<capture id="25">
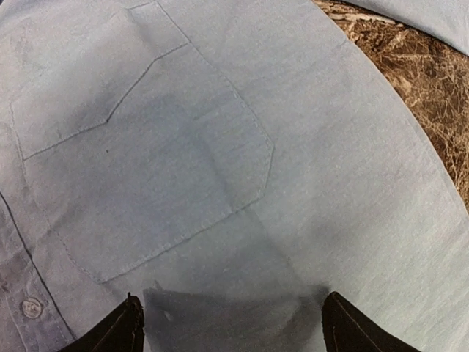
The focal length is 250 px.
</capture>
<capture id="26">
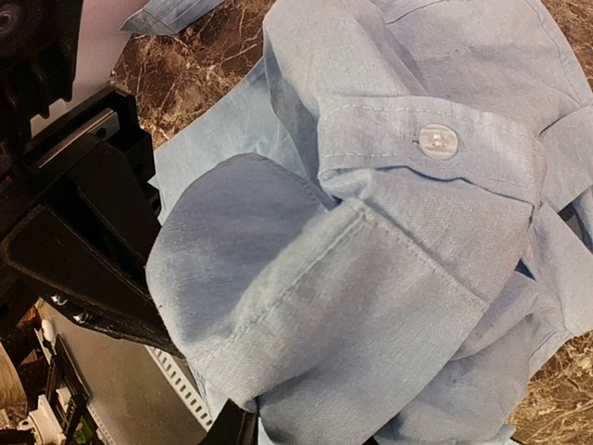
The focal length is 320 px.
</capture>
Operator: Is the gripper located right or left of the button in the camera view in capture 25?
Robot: right
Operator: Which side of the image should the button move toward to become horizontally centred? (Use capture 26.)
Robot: left
